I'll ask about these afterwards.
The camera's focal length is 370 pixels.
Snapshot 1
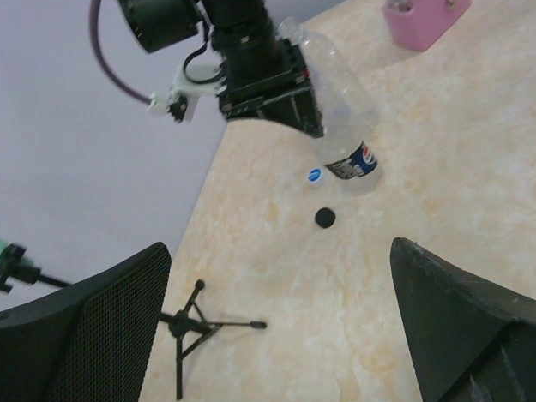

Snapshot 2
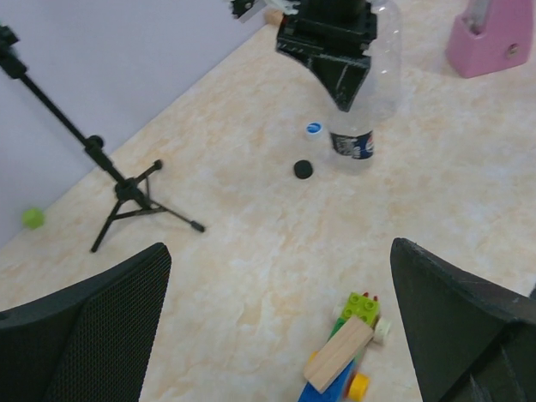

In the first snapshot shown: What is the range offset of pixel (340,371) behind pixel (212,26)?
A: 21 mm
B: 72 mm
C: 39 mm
B

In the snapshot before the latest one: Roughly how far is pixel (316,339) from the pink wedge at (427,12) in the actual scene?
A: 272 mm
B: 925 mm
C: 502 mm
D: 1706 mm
C

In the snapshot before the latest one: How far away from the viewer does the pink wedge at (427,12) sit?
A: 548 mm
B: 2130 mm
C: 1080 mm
A

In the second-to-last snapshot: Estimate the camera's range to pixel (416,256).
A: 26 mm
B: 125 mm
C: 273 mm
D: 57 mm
B

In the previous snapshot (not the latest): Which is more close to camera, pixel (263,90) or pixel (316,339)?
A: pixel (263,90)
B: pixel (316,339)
A

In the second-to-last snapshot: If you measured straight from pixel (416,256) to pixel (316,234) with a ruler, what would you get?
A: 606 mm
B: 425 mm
B

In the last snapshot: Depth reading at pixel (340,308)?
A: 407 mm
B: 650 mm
A

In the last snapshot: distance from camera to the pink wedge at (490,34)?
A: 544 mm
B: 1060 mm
A

